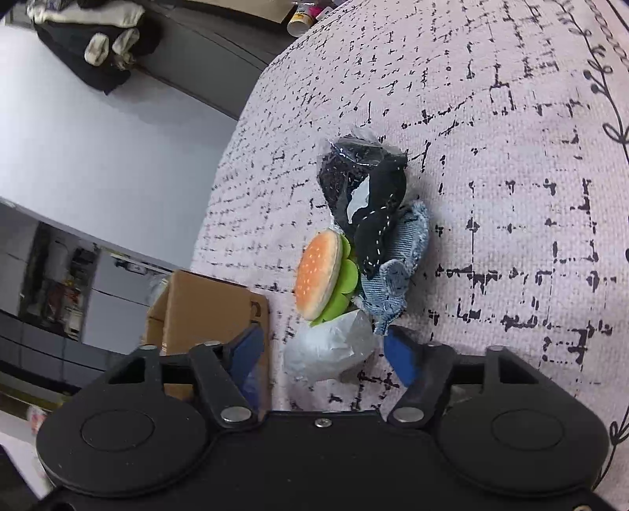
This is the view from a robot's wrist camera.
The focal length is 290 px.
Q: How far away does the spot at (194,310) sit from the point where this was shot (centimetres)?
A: Approximately 22.1 cm.
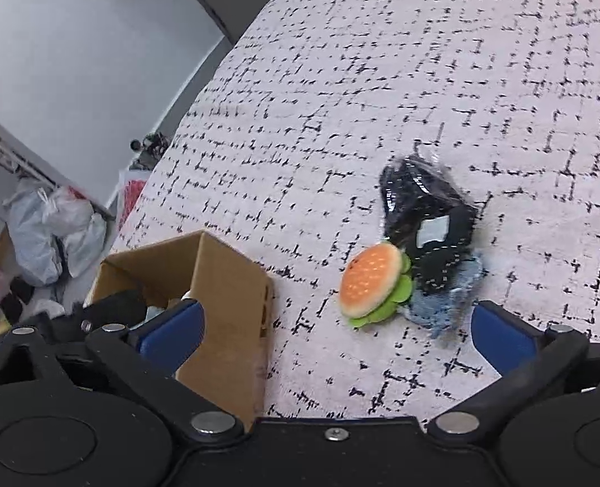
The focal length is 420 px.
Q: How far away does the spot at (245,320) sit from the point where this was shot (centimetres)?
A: Approximately 32.0 cm.
